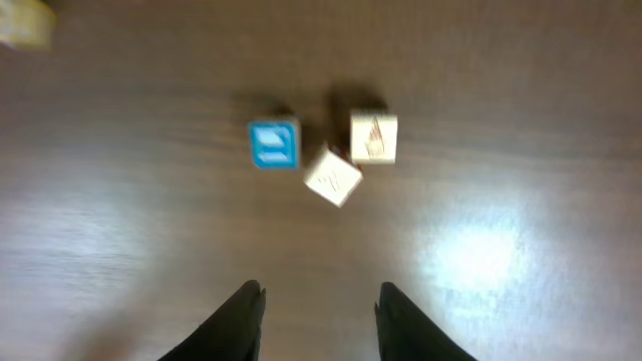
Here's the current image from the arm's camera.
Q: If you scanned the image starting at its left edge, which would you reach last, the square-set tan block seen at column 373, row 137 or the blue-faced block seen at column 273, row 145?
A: the square-set tan block
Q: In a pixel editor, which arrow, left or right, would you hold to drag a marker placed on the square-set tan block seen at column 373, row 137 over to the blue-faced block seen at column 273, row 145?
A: left
